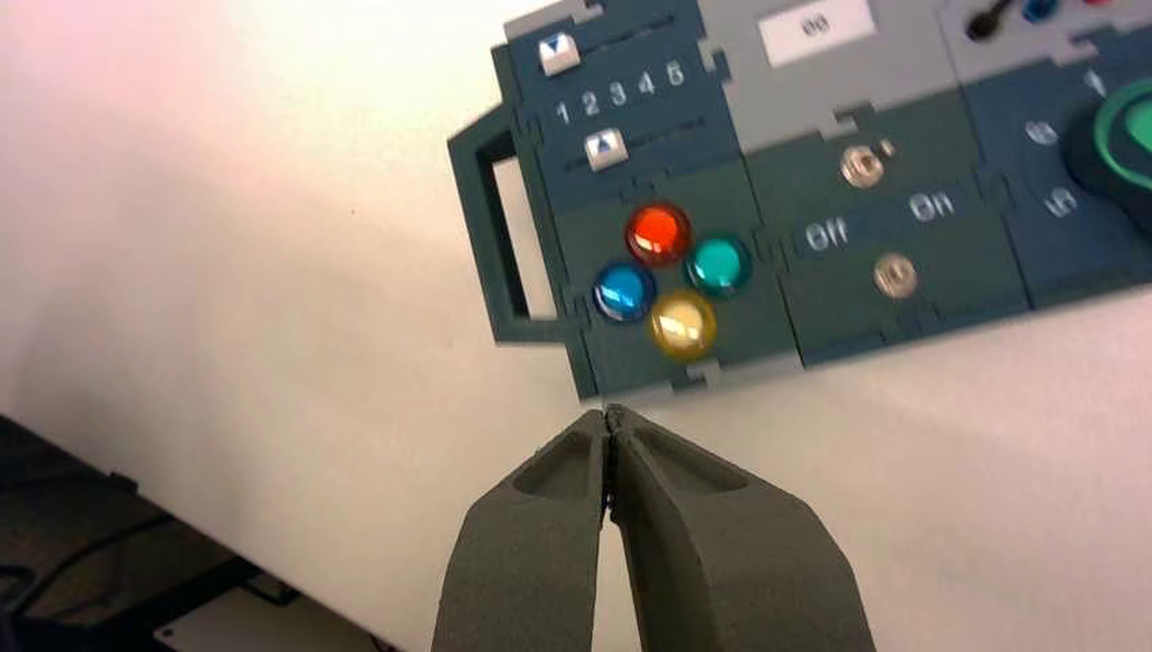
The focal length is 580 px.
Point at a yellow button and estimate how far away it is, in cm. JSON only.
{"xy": [684, 325], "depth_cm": 27.7}
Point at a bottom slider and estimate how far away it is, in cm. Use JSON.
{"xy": [605, 148], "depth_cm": 28.1}
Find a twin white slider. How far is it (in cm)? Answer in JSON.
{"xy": [557, 52], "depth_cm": 28.8}
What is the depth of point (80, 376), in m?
0.480
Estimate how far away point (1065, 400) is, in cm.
32.1
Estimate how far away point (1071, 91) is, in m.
0.251
